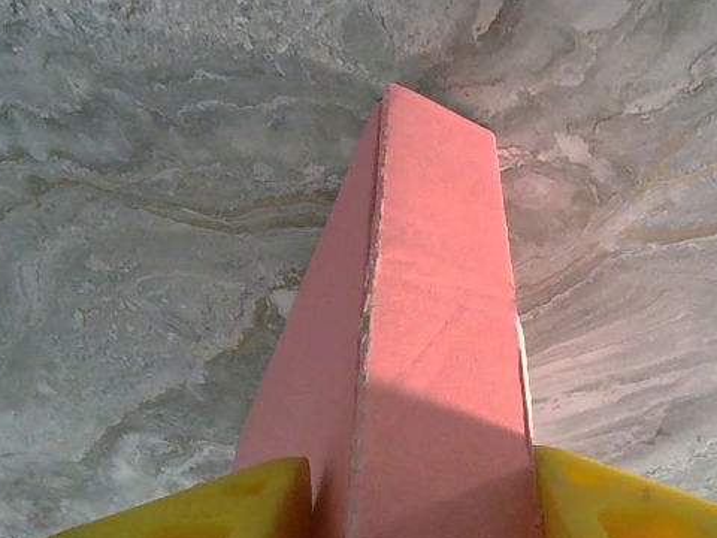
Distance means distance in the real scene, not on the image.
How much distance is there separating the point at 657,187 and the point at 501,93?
0.138ft

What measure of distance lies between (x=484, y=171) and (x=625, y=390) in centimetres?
10.2

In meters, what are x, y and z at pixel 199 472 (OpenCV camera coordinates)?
(-0.086, 0.111, 0.325)

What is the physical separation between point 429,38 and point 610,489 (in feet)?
0.30

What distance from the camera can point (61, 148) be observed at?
0.583 ft

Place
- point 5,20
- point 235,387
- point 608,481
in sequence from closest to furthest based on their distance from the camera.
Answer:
point 608,481 < point 5,20 < point 235,387

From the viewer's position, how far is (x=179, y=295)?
0.21 m

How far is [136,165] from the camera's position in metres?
0.17

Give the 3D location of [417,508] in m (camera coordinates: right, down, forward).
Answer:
(0.007, 0.030, 0.073)

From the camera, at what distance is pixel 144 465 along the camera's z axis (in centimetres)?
34.1

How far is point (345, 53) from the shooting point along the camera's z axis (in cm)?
12.8

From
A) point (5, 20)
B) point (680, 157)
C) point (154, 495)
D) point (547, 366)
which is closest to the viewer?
point (680, 157)

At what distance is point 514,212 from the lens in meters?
0.14

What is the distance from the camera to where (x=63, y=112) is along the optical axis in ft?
0.55

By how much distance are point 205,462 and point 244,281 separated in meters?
0.16

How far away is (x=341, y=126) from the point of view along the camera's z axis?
0.466ft

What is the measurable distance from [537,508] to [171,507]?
48mm

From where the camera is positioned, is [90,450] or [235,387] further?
[90,450]

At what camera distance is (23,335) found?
0.886 feet

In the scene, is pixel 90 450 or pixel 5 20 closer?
pixel 5 20

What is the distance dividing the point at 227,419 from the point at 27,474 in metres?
0.23

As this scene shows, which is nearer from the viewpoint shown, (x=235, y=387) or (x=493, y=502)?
(x=493, y=502)

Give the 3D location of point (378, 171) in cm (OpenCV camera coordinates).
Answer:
(0.4, -1.8, 10.7)
